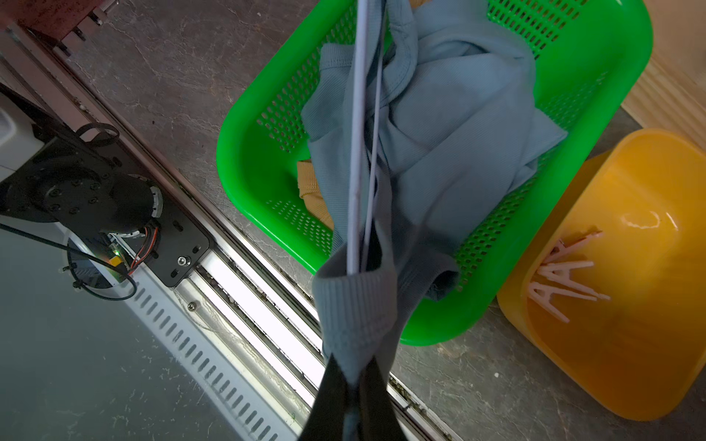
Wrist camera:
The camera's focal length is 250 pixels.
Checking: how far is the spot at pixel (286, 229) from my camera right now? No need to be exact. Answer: 21cm.
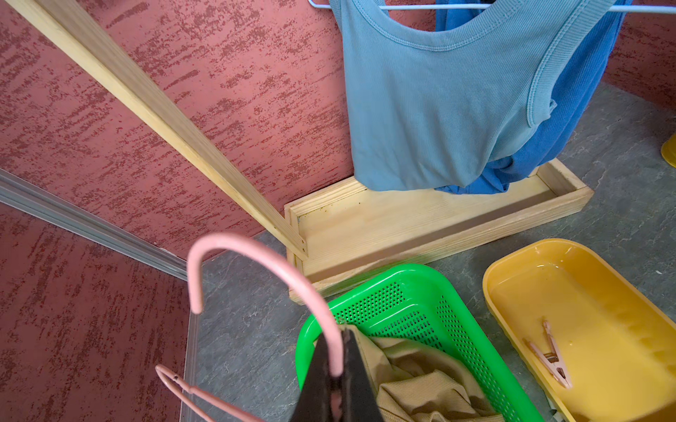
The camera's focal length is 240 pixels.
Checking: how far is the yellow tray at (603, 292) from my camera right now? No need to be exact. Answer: 35cm.
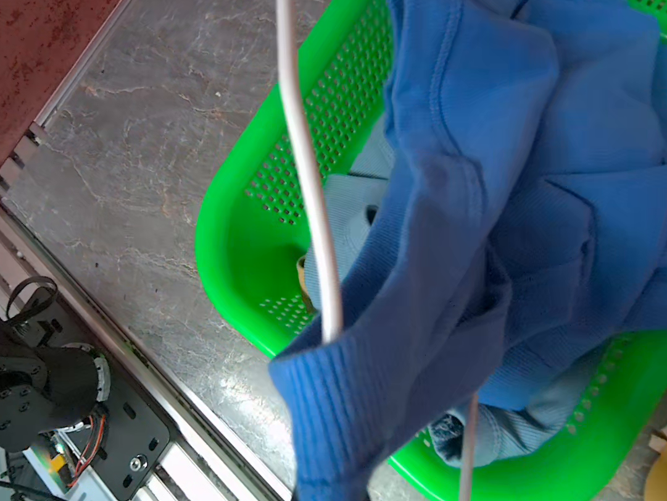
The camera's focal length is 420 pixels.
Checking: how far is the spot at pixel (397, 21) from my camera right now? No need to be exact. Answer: 17cm.
